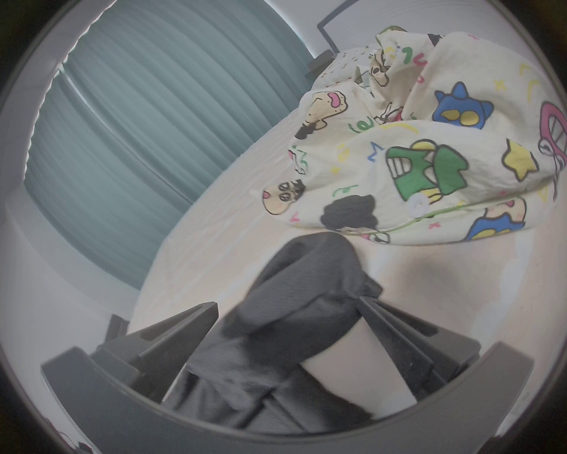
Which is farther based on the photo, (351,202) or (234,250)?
(234,250)

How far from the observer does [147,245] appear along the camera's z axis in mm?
1338

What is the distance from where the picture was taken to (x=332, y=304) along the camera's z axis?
7.9cm

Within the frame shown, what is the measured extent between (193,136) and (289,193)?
133.3 centimetres

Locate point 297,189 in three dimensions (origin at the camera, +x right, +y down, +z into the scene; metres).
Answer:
(0.012, -0.033, 0.130)

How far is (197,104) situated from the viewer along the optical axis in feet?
2.91

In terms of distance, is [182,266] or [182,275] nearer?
[182,275]

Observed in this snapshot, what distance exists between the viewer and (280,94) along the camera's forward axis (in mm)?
1042

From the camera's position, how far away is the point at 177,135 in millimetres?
962

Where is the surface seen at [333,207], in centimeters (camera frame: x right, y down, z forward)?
(3.4, -1.3, 9.9)

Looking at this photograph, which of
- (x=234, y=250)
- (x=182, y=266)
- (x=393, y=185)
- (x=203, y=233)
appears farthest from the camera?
(x=203, y=233)

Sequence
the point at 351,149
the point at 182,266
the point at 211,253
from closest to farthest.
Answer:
the point at 351,149 < the point at 211,253 < the point at 182,266

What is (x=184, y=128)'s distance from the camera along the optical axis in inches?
37.49

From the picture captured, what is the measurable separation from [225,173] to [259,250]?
0.78 meters

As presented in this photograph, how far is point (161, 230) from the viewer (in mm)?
1313

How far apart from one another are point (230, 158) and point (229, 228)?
1164 millimetres

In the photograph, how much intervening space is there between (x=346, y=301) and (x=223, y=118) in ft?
4.59

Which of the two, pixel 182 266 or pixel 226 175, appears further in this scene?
pixel 226 175

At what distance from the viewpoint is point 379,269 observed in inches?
3.25

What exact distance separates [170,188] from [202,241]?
1.23 meters

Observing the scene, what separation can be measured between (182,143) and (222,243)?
49.69 inches

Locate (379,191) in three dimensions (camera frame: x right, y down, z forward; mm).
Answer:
(55, -20, 77)

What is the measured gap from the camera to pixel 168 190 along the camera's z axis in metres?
1.15
